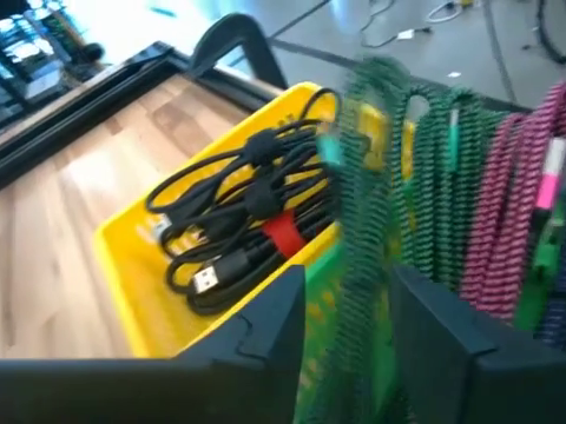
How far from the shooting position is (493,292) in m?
0.101

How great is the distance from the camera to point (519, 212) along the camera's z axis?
10.2 cm

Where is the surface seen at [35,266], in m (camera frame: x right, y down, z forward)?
(-0.198, 0.044, 0.323)

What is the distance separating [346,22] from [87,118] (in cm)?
233.8

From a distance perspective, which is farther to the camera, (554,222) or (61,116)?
(61,116)

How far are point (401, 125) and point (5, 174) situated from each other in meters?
0.475

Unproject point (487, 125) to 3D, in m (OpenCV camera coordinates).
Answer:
(0.071, -0.030, 0.127)

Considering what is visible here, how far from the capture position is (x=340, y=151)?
136 mm

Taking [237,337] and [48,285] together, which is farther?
[48,285]

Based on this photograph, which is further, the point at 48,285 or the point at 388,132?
the point at 48,285

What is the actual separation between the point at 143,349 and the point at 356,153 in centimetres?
10.8

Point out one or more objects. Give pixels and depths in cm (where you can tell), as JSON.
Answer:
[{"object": "yellow bin", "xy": [163, 295], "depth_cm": 20.8}, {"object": "pink cable", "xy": [517, 189]}]

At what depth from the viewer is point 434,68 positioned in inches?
68.51

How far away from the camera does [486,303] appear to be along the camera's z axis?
0.102 meters

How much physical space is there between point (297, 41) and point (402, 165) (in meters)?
2.621

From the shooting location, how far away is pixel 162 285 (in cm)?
21.7

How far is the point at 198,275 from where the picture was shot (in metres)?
0.202

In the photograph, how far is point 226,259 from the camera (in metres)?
0.206
